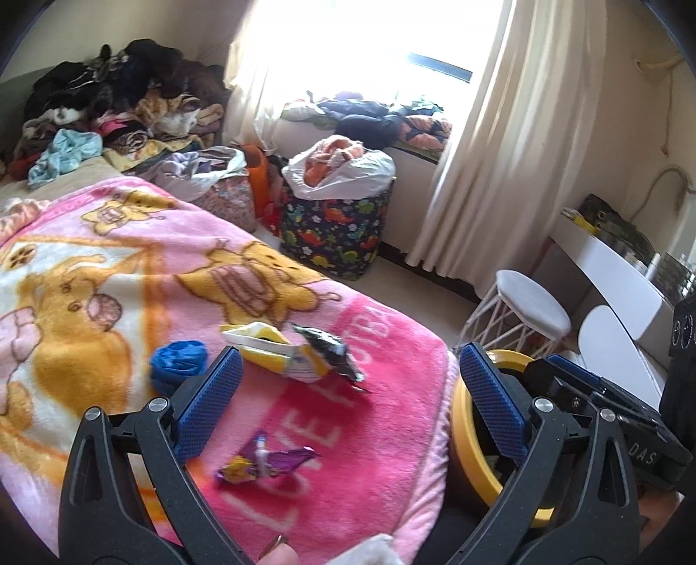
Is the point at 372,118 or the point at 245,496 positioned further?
the point at 372,118

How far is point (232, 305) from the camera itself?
0.996 ft

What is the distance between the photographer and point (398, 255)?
1533 mm

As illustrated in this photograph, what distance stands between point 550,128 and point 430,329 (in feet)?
3.77

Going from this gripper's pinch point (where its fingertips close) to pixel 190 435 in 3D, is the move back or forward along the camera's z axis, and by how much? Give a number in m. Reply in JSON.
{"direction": "back", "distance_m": 0.068}

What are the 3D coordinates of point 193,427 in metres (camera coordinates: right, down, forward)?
(-0.050, 0.049, 0.066)

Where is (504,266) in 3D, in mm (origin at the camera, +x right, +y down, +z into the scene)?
(806, -51, 1214)

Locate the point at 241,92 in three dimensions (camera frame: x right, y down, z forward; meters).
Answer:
(-0.692, -1.192, 1.336)

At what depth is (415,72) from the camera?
1628 mm

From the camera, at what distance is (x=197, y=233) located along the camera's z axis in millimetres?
407

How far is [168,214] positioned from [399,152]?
120.9 cm

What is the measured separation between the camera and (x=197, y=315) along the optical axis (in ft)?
0.89

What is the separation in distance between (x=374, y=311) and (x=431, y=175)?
1.14 metres

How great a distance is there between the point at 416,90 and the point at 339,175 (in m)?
1.36

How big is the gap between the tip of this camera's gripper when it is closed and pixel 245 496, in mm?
148

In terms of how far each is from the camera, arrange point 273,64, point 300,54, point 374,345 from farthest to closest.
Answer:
1. point 300,54
2. point 273,64
3. point 374,345

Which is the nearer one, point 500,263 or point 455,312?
point 500,263

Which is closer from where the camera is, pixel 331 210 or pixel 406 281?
pixel 331 210

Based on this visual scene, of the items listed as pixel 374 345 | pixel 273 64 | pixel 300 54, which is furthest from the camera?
pixel 300 54

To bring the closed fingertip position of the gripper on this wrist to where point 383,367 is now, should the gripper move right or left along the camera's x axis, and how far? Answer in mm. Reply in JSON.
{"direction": "right", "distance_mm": 43}

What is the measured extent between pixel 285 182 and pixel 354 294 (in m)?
0.98

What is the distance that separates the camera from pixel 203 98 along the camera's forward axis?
3.955 ft

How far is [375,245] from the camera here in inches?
52.96

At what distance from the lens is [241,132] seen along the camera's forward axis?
4.650 ft

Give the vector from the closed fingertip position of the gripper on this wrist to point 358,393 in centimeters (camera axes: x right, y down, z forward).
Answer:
(1.1, 8.8, 13.0)

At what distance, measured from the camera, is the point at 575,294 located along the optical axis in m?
1.12

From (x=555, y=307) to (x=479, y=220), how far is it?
59.1 centimetres
